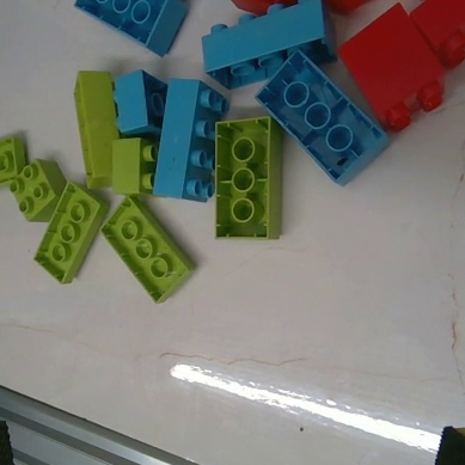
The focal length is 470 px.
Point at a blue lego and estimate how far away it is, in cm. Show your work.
Position in the image: (330, 127)
Edge pixels: (276, 74), (367, 164)
Span in the image = √((367 - 276)² + (164 - 74)²) = 128 px
True span ≈ 6.6 cm
Depth = focal length × true span / span in the image = 470 × 6.6 / 128 = 24.2 cm
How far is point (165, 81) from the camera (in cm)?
29.0
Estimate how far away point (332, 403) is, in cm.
26.0
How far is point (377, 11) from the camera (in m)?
0.235
